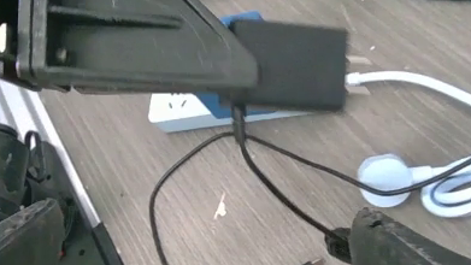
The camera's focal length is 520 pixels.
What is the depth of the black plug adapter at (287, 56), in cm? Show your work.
Physical span ≈ 3.3 cm
Edge pixels: (283, 108), (290, 24)
Span in the image = √((290 − 283)² + (108 − 24)²) = 84 px
Distance = focal length × physical span / span in the image = 520 × 3.3 / 84 = 20.4 cm
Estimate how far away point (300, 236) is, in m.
0.40
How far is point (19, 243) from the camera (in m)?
0.12
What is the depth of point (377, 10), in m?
0.46
